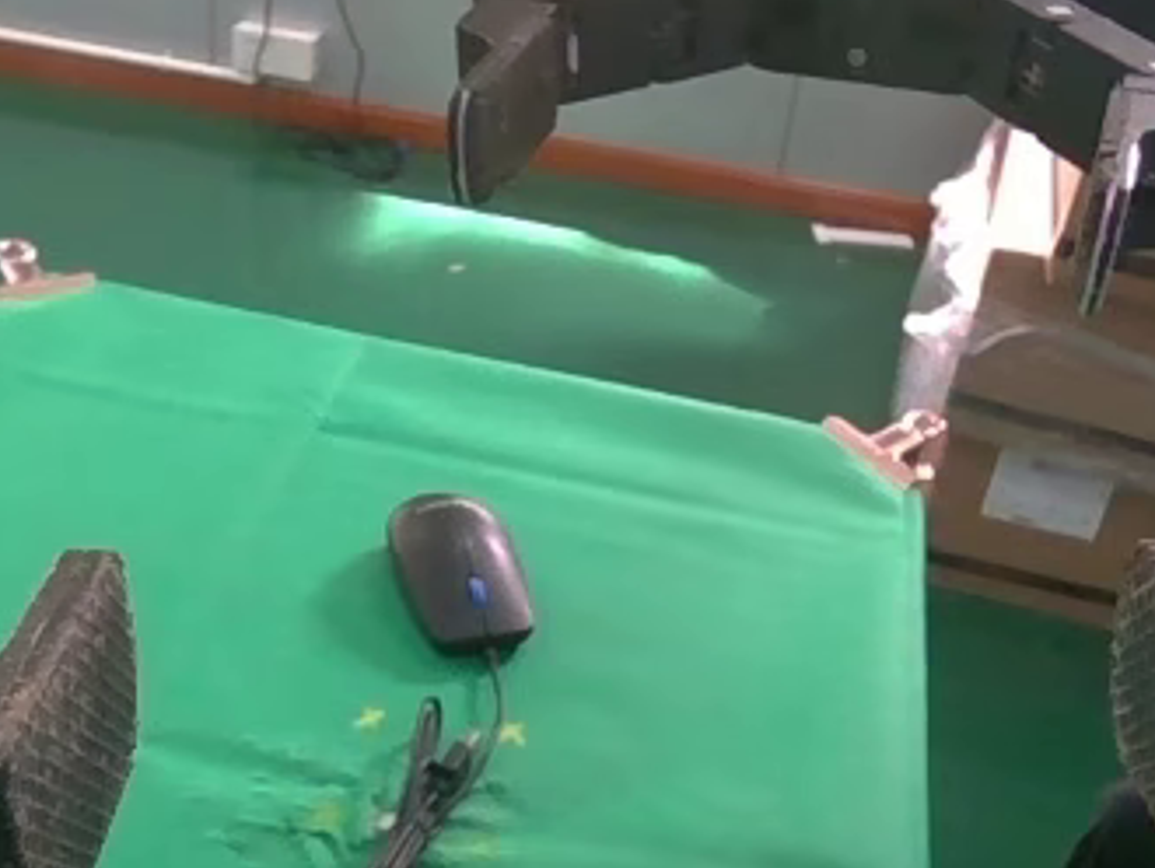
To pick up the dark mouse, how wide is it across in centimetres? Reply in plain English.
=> My estimate is 6.0 centimetres.
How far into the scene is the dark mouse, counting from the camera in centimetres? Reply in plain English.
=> Depth: 73.0 centimetres.
